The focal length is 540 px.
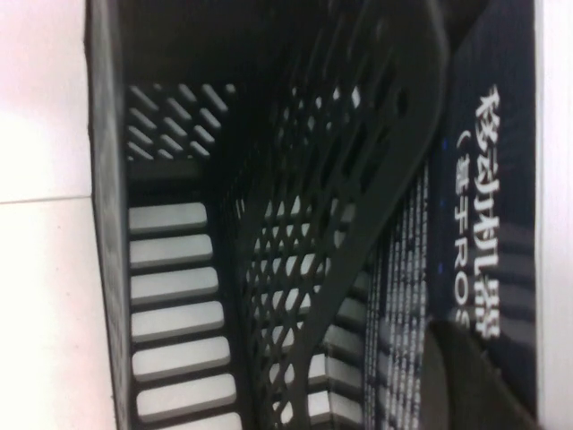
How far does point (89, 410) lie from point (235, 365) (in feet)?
0.317

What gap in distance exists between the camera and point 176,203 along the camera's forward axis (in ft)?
1.266

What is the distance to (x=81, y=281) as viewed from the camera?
0.381m

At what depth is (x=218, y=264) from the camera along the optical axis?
38.4 cm

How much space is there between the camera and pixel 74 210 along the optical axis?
0.397 m

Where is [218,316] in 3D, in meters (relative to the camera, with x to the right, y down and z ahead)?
(-0.044, 0.065, 0.373)

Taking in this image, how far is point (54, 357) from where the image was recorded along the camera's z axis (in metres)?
0.358

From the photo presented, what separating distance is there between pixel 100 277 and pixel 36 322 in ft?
0.164

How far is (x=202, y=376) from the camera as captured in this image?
0.359m

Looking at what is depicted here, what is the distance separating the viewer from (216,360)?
14.31 inches

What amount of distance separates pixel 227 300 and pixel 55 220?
136mm

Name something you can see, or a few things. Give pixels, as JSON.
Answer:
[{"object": "stand", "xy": [358, 179]}]

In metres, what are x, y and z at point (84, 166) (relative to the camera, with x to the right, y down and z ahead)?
(-0.138, -0.039, 0.377)

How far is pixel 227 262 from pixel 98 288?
0.093 m

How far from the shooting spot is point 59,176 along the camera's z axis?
1.240 ft
